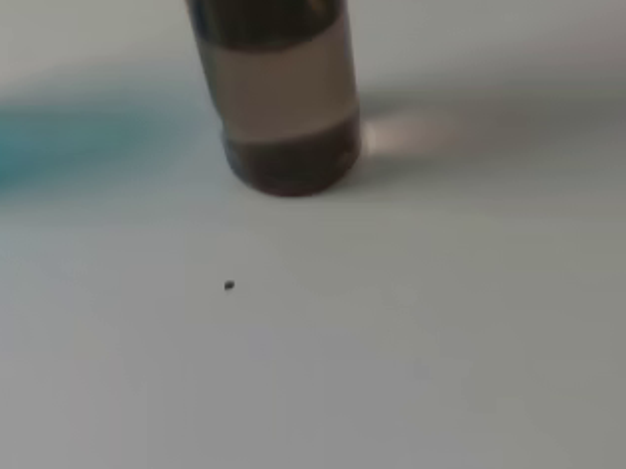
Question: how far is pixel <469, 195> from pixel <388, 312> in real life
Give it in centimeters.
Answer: 6.2 centimeters.

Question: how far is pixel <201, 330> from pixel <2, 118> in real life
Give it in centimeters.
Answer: 14.8 centimeters.

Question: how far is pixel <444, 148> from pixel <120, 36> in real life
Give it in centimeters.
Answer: 16.0 centimeters.

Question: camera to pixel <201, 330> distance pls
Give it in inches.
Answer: 16.9 inches.

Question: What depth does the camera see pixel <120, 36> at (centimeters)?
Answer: 53.9 centimeters.

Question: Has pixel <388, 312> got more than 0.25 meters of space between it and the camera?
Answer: Yes.

